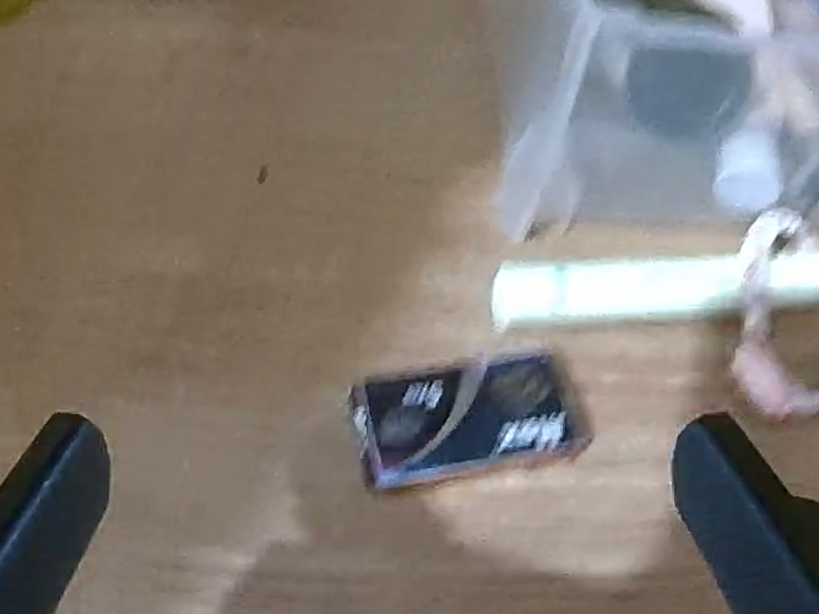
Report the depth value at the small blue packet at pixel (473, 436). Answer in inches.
That's 6.4 in.
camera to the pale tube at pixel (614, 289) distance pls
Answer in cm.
Around 18.7 cm.
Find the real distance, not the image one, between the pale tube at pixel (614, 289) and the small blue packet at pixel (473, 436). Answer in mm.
Estimated: 55 mm.
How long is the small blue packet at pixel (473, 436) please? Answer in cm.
Approximately 5.4 cm.
